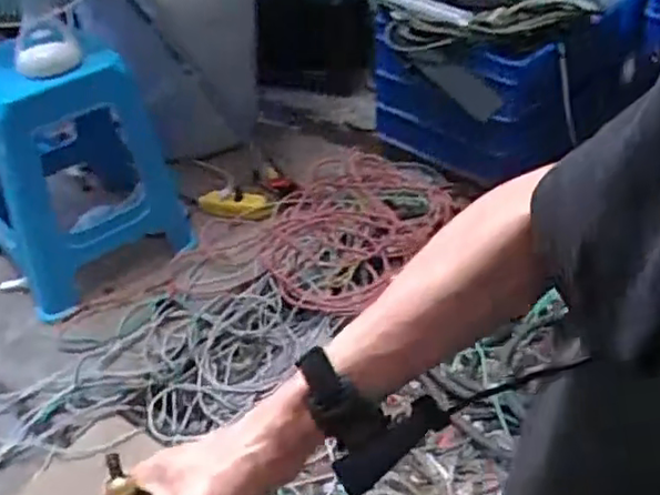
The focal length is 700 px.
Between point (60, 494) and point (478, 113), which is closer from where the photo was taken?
point (60, 494)

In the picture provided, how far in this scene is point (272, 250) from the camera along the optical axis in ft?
5.21

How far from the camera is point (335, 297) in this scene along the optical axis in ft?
4.91

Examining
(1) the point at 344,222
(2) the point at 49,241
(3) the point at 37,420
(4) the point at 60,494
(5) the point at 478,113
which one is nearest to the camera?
(4) the point at 60,494

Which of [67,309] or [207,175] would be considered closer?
[67,309]

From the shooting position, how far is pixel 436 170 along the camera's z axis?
73.72 inches

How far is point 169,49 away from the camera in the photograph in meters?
1.74

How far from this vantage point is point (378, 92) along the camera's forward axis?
75.14 inches

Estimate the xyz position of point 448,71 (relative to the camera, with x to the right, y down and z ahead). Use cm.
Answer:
(27.7, -41.2, 165.7)

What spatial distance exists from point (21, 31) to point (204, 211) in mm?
565

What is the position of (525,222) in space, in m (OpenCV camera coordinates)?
(0.126, -0.016, 0.460)

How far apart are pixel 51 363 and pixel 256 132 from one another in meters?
1.07

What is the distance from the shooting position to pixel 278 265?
1.56m

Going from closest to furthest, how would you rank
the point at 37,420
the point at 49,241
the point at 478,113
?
the point at 37,420 → the point at 49,241 → the point at 478,113

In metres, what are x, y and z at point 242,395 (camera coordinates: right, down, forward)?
(-0.167, 0.282, 1.333)

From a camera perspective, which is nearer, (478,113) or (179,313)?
(179,313)

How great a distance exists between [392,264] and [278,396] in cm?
110.4

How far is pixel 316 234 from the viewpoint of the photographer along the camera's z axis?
5.316ft

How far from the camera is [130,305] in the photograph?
1.47m

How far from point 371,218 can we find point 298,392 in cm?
118.8

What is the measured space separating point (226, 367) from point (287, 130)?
100.0 centimetres

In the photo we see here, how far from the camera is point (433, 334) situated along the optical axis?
48.1 centimetres

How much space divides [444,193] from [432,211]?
102 mm
